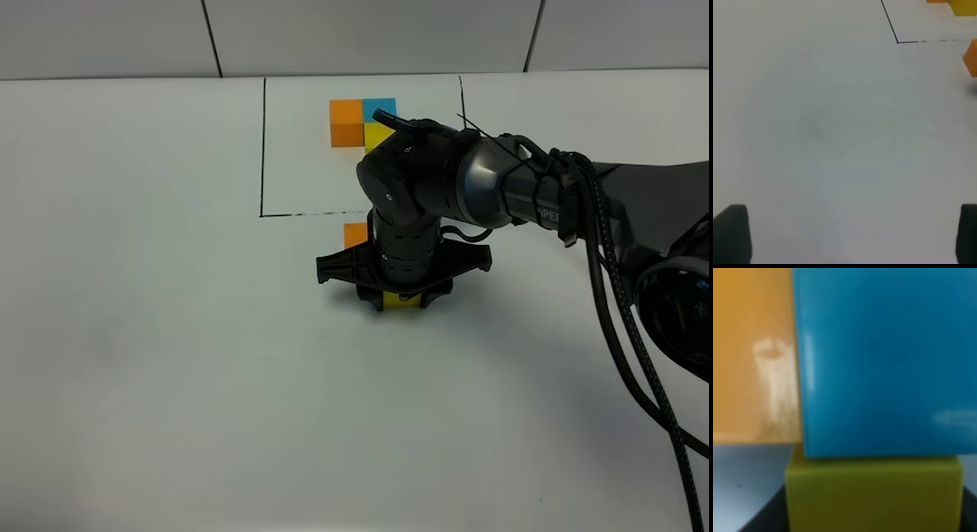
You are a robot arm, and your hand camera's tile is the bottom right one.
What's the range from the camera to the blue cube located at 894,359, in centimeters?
About 7.8 cm.
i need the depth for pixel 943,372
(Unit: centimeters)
About 7.9 cm.
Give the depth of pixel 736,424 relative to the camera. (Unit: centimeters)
About 9.0 cm.
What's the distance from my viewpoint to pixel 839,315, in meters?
About 0.076 m.
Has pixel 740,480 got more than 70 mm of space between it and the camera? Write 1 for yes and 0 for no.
1
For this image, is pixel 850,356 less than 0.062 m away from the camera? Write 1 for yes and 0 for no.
0
